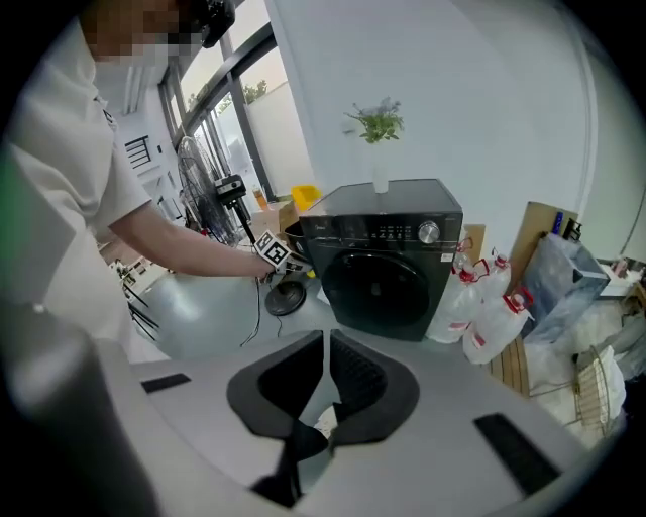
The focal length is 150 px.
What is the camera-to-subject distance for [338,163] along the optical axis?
104.6 cm

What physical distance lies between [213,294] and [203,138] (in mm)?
2597

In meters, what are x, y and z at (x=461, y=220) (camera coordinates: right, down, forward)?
(0.385, -0.108, 0.342)

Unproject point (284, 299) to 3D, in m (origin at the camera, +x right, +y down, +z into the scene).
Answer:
(-0.377, 0.370, 1.339)

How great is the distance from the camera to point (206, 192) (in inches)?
92.87

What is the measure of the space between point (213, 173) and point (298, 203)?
2166mm

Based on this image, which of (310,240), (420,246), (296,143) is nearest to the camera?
(420,246)

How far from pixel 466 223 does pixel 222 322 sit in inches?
90.62

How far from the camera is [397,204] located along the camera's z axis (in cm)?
45.7

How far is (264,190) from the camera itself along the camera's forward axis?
190.4cm

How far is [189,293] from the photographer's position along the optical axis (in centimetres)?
189.2

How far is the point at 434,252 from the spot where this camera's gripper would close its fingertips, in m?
0.480

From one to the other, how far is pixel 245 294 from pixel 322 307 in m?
0.942

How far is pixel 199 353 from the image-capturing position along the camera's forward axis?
105.7 cm

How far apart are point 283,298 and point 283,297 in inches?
0.54

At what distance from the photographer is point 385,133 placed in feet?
1.500

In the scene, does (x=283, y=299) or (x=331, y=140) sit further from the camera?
(x=283, y=299)

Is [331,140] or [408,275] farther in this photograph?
[331,140]

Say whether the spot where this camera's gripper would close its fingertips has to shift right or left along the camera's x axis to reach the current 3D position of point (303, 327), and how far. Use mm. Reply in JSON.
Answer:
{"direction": "left", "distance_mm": 165}

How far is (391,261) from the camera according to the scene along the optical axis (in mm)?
503

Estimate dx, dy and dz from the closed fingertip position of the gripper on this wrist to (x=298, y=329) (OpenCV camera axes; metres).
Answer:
(-0.204, 0.494, 1.001)

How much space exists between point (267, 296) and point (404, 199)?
4.548 feet

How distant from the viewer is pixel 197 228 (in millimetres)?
2554

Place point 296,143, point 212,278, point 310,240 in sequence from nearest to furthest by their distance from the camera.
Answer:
point 310,240 < point 296,143 < point 212,278

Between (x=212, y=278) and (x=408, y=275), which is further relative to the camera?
(x=212, y=278)

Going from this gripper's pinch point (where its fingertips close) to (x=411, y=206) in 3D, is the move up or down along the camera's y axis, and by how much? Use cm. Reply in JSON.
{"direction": "up", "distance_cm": 21.4}

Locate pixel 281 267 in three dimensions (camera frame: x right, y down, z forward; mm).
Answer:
(-131, 25, 439)
